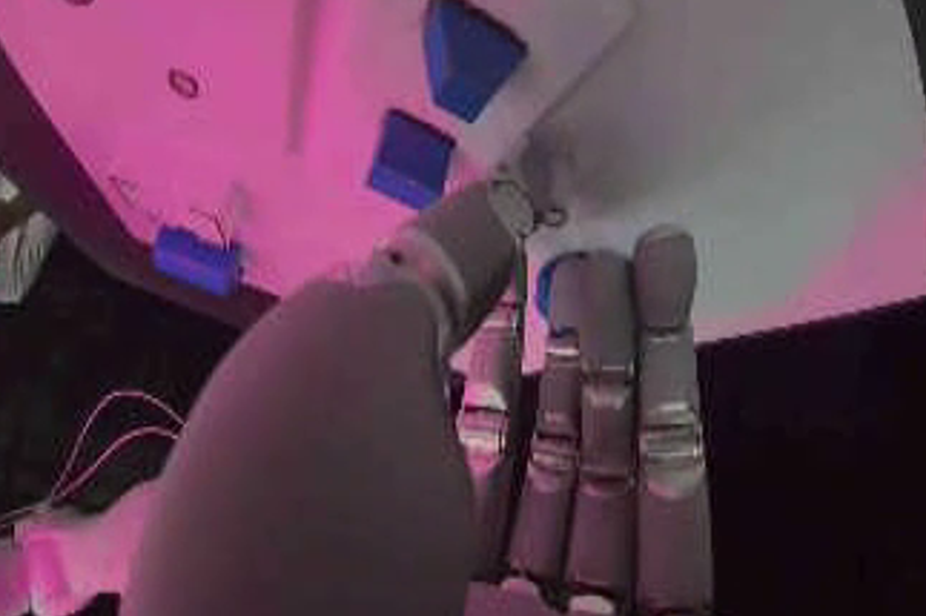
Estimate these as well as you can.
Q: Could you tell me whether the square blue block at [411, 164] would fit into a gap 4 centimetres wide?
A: yes
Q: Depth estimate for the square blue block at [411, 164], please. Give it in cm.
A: about 10.1 centimetres
